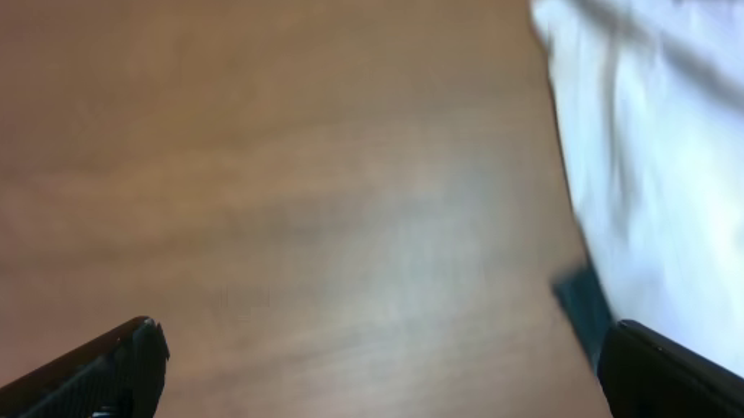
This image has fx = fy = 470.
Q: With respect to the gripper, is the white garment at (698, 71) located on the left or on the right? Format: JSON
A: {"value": "right"}
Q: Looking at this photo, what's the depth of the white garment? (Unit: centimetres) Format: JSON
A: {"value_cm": 32.8}
